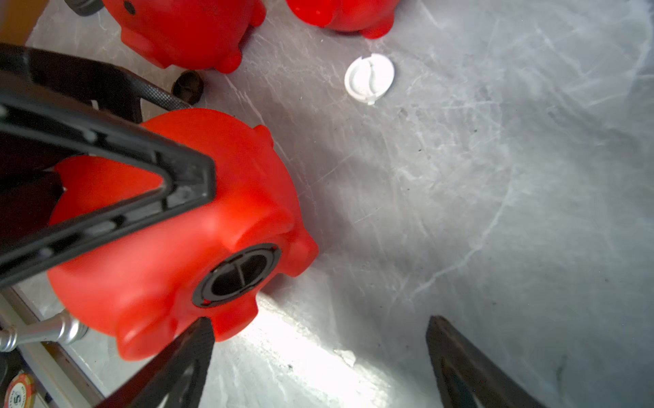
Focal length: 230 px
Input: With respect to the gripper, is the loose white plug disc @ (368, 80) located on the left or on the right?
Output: Right.
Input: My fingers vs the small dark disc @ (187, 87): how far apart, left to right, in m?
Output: 0.136 metres left.
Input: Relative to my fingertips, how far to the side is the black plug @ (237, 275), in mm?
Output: 40 millimetres left.
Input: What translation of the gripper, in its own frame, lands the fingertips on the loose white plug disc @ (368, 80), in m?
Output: 0.035 metres right, 0.086 metres up and 0.129 metres forward.
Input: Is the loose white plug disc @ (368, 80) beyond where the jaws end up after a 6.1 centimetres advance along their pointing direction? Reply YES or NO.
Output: YES.
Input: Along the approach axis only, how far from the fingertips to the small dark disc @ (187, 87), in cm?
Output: 18.9 centimetres.
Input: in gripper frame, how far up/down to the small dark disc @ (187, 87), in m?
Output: 0.079 metres up.
